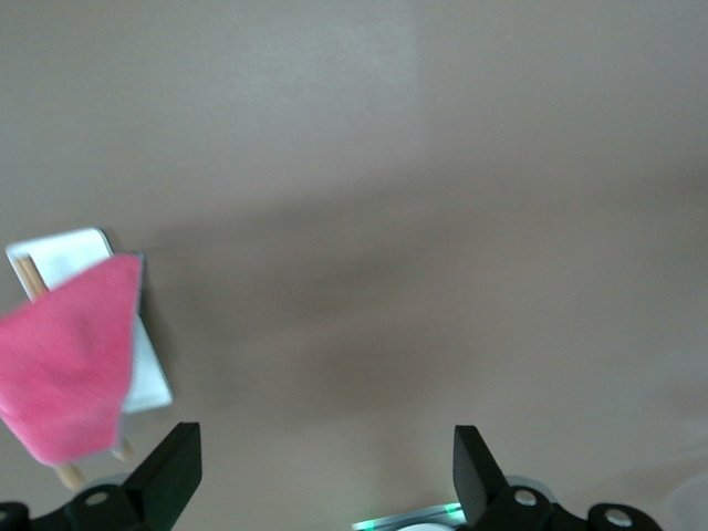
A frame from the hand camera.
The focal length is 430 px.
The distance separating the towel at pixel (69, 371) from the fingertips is 38 centimetres.
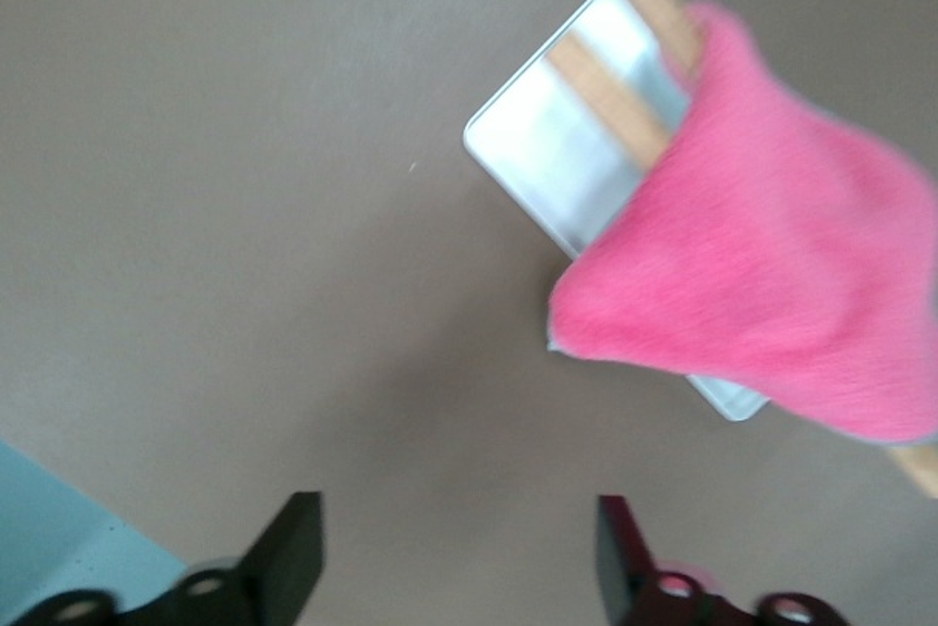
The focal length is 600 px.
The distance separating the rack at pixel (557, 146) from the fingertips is 21 centimetres.
